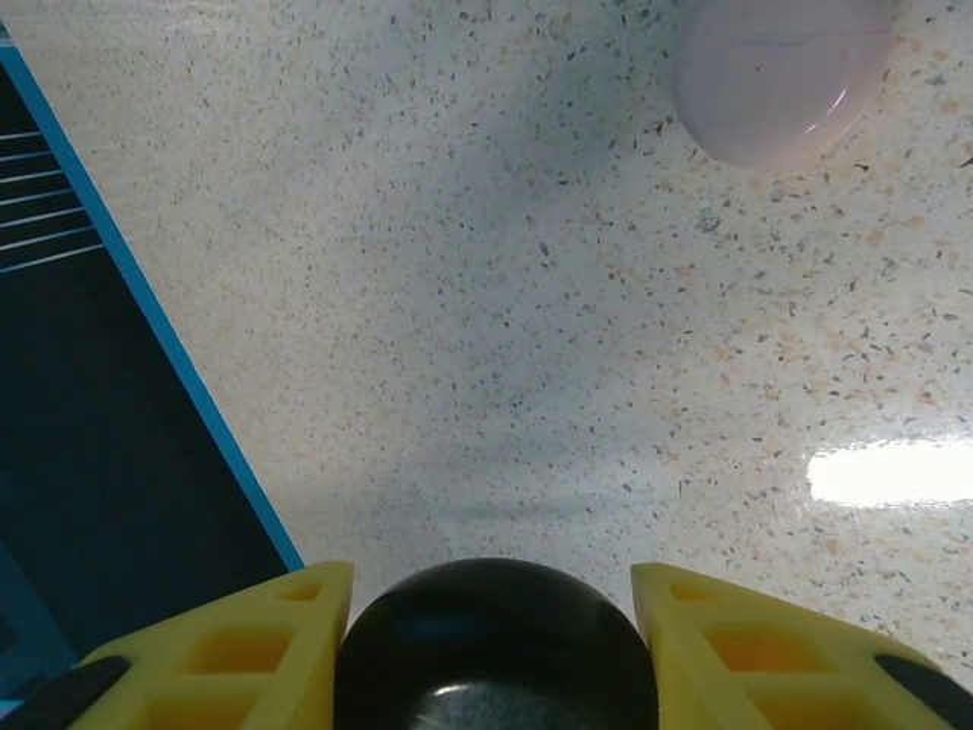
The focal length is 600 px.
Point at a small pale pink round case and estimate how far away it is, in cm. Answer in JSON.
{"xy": [776, 75], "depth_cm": 14.1}
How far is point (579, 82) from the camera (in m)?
0.192
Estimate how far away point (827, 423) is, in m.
0.186
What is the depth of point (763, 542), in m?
0.218
